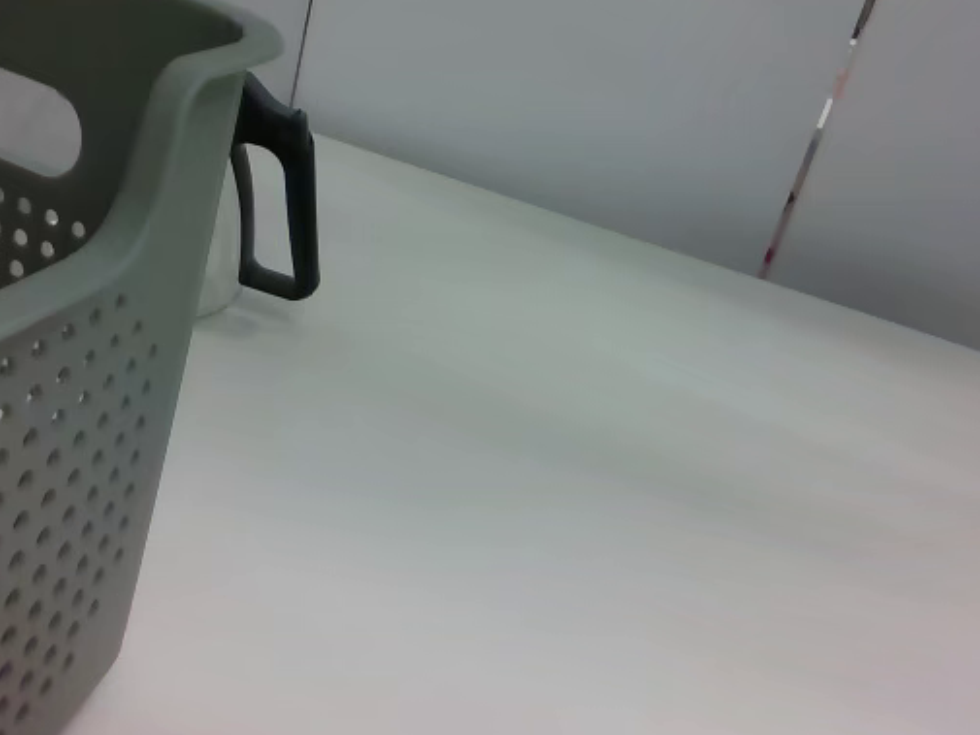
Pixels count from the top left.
Relative to the camera, the black handle at (274,127) sits at a depth of 54.5 cm.
The physical width of the black handle at (274,127) comes out to 4.0 cm.
In real life, the black handle at (274,127) is about 10.0 cm long.
